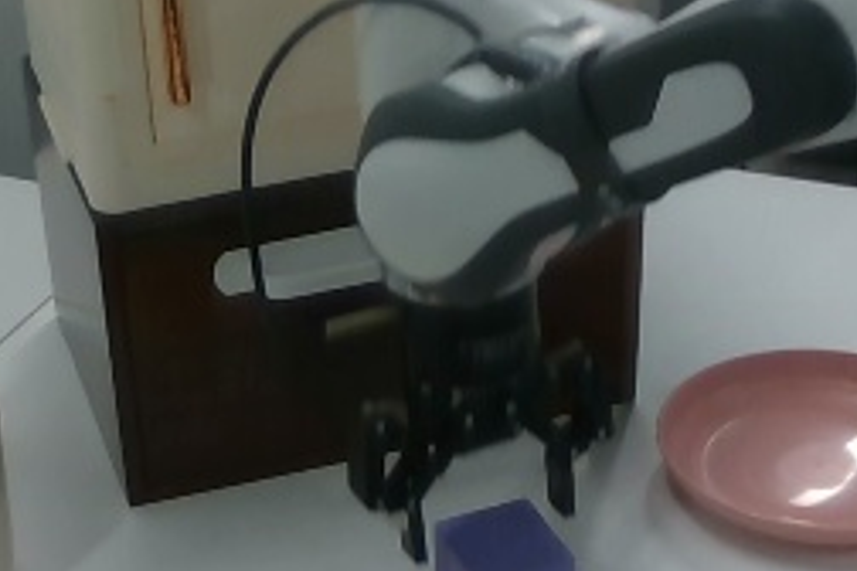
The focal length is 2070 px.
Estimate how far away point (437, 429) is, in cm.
111.9
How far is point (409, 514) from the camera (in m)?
1.142
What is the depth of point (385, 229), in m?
0.923
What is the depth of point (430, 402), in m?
1.111
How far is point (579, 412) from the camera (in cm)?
116.8
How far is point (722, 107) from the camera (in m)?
0.797
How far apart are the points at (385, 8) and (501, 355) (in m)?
0.198
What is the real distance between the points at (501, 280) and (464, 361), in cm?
16.7
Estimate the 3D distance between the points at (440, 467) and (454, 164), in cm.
27.4
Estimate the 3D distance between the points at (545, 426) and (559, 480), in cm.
4.8
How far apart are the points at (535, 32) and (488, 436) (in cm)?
25.5
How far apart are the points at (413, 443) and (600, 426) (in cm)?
10.5
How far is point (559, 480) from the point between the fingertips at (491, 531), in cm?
4.8
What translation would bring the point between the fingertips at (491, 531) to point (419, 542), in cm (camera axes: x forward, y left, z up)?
-2.6, 4.3, -0.3
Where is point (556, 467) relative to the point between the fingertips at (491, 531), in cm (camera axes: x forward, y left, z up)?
-0.7, -3.5, 3.7
